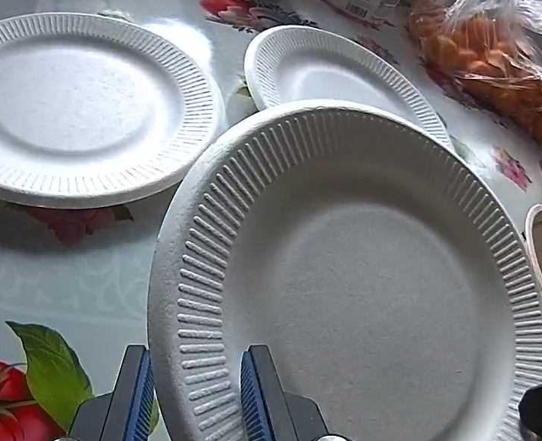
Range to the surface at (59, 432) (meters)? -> Its depth is about 0.138 m.
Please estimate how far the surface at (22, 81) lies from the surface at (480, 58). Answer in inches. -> approx 18.7 in
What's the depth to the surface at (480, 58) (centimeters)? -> The surface at (480, 58) sits about 47.9 cm away.
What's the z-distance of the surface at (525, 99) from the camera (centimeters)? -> About 47.5 cm from the camera.
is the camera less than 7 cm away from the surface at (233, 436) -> no
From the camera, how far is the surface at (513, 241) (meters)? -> Estimated at 0.194 m.
